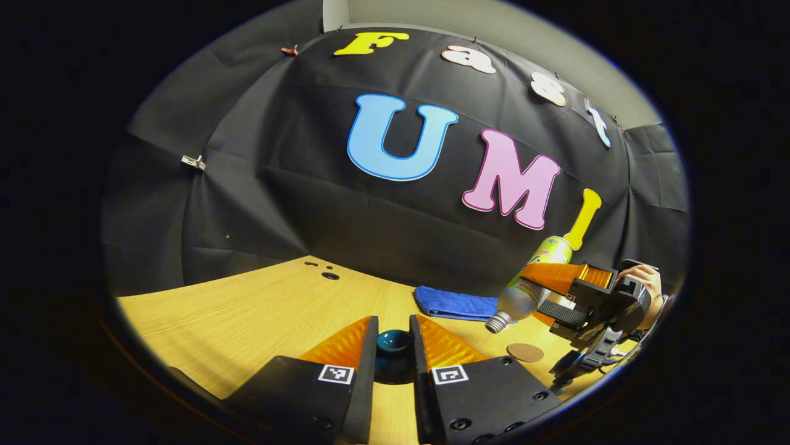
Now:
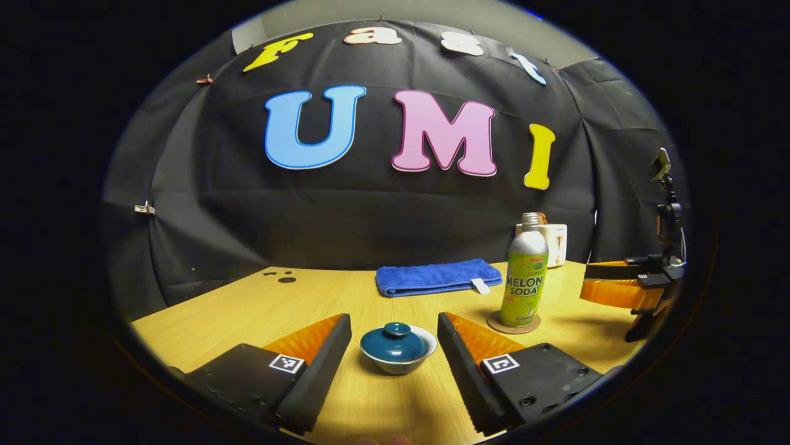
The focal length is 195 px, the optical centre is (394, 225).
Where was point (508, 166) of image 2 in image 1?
[554, 224]
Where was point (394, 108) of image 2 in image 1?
[477, 144]
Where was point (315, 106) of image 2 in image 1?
[407, 118]
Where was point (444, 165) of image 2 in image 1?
[504, 212]
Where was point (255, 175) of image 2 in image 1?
[327, 166]
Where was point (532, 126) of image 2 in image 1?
[586, 191]
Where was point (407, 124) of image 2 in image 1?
[485, 164]
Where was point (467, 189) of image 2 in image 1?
[515, 237]
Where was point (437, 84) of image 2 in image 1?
[518, 129]
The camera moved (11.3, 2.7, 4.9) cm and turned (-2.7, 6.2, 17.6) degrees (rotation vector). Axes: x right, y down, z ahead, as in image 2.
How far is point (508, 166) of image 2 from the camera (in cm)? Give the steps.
In image 1: (554, 224)
Lens distortion: too large to triangulate
Depth: about 57.7 cm
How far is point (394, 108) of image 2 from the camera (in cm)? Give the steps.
In image 1: (477, 144)
Lens distortion: too large to triangulate
Depth: about 52.9 cm
